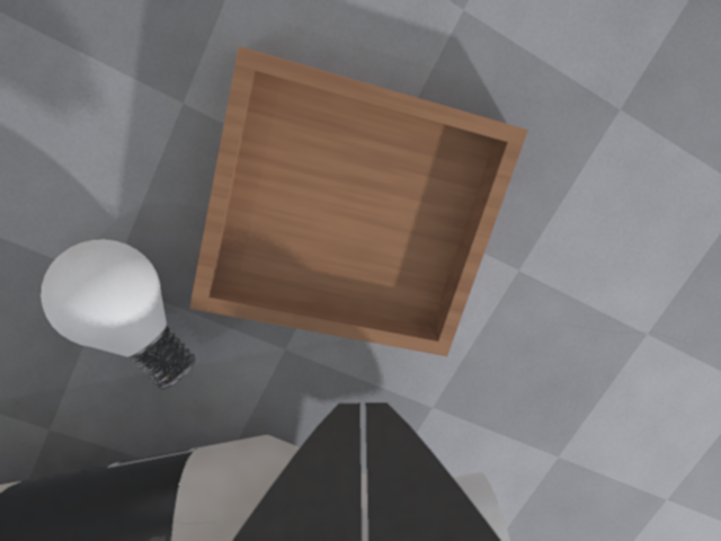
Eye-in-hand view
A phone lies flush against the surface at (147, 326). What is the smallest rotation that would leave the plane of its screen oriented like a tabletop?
~50°
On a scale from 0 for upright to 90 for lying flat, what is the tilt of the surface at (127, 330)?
~56°
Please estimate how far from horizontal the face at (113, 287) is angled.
~38°
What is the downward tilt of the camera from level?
~69°
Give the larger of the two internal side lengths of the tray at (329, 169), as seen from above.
~2.4 inches
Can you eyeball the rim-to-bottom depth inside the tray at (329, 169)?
~0.3 inches
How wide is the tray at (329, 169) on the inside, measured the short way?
~2.1 inches
